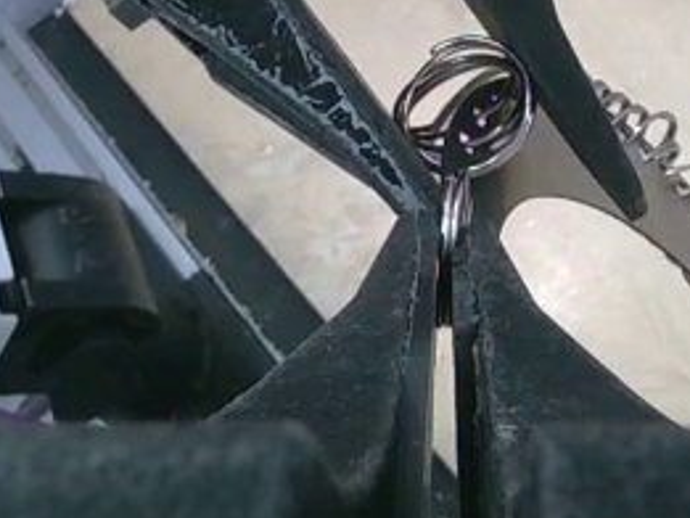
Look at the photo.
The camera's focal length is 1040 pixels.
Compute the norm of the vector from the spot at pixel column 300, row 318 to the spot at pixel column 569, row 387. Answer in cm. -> 44.8 cm
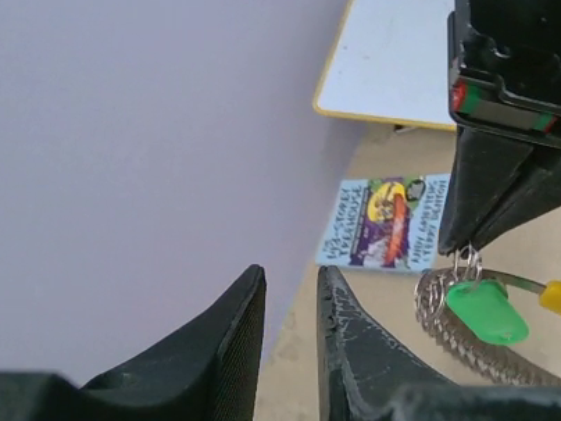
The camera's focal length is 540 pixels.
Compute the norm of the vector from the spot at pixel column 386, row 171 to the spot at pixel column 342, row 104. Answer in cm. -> 12.4 cm
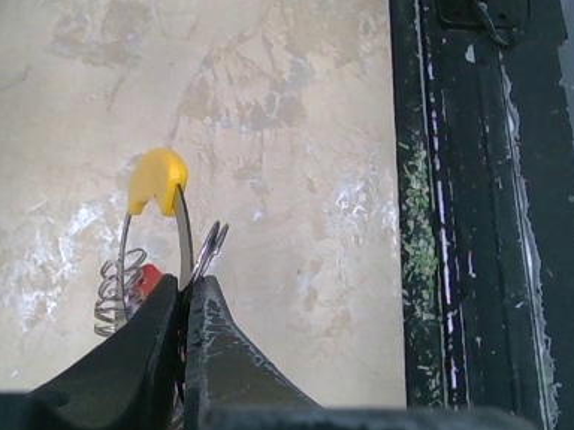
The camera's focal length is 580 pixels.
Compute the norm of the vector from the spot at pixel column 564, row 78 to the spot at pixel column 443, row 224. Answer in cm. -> 17.7 cm
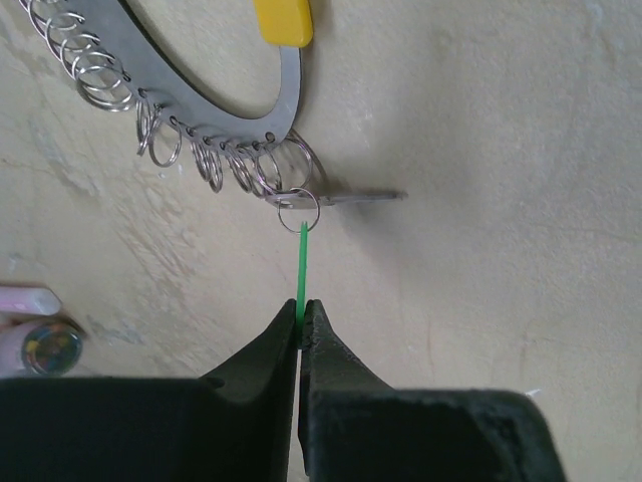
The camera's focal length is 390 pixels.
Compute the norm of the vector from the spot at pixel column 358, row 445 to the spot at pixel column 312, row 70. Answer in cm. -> 13.0 cm
